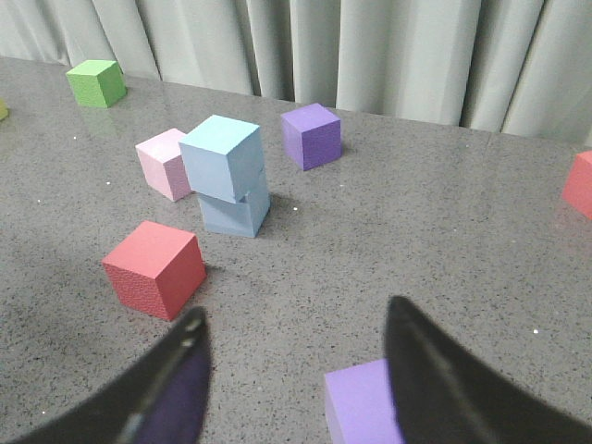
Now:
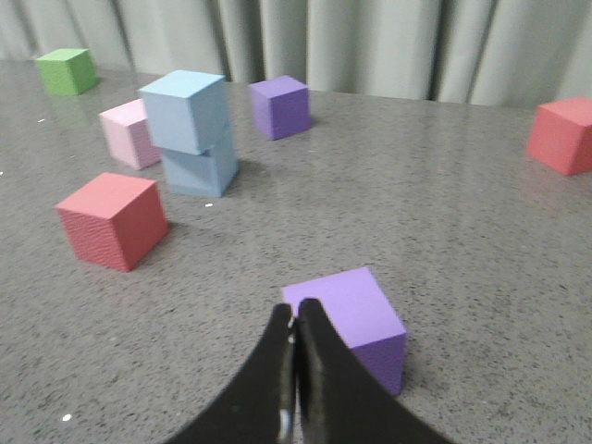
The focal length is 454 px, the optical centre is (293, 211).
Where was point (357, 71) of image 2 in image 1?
[388, 92]
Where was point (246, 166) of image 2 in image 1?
[278, 202]
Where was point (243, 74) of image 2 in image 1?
[271, 89]
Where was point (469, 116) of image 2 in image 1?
[503, 148]
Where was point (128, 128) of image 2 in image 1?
[164, 164]
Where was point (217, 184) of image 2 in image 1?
[252, 227]
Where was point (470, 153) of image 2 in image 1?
[503, 195]
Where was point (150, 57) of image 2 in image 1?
[179, 67]
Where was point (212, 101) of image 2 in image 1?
[250, 150]
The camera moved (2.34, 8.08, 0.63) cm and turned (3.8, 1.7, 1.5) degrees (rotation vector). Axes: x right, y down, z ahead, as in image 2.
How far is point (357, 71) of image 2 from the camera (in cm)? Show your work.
Same point in image 1: (388, 92)
Lens distortion: small
With the camera's turn undone = (388, 92) rotated by (-3.8, -1.7, -1.5) degrees = (370, 122)
Shift in y = 122 - 71 = 51 px
Pixels from centre = 122 - 211 = -89 px
Depth = (focal length * move down - pixels from centre * move ahead) / shift = (454 * 8.08 - (-89) * 0.63) / 51 = (3668.32 - (-56.07)) / 51 = 3724.39 / 51 = 73.0 cm
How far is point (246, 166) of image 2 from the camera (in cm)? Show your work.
Same point in image 1: (278, 202)
Lens distortion: small
With the camera's turn undone = (278, 202) rotated by (-3.8, -1.7, -1.5) degrees = (265, 233)
Shift in y = 233 - 166 = 67 px
Pixels from centre = 233 - 211 = 22 px
Depth = (focal length * move down - pixels from centre * move ahead) / shift = (454 * 8.08 - 22 * 0.63) / 67 = (3668.32 - 13.86) / 67 = 3654.46 / 67 = 54.5 cm
